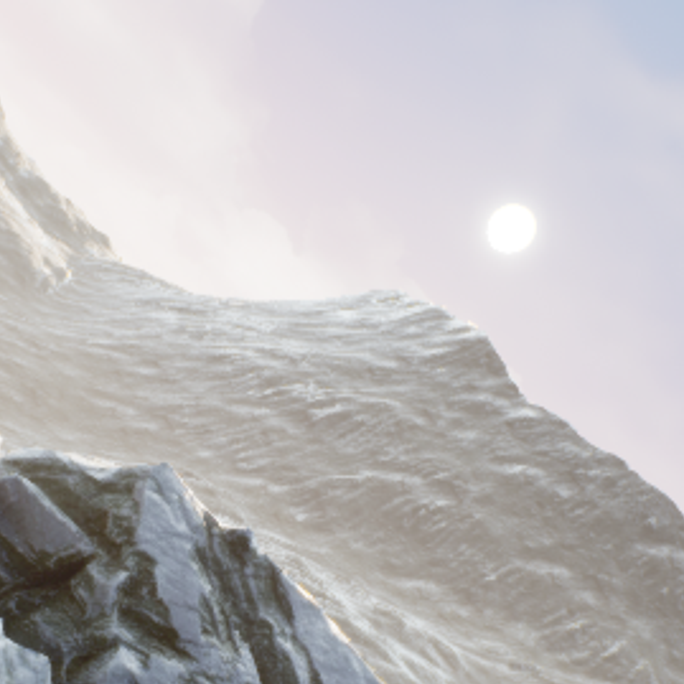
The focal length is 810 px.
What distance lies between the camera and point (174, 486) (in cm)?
1980

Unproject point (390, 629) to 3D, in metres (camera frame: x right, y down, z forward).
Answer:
(3.44, 20.61, 56.30)

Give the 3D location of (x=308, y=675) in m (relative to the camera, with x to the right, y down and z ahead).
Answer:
(-0.75, 7.85, 18.10)

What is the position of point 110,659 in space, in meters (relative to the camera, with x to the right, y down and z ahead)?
(-4.54, 6.24, 14.69)

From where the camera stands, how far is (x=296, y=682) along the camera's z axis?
17.7 m

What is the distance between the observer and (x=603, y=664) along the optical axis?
78856mm

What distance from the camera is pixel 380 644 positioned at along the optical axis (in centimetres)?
4646

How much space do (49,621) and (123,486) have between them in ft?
14.1

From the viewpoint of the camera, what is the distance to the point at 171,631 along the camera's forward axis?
53.3 feet

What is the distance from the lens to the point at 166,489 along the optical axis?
19.6 m

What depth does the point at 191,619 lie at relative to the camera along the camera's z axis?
16862mm

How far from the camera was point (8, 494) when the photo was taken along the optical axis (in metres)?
17.7

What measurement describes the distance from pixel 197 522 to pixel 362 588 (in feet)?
186

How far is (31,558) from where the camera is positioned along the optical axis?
56.6 feet
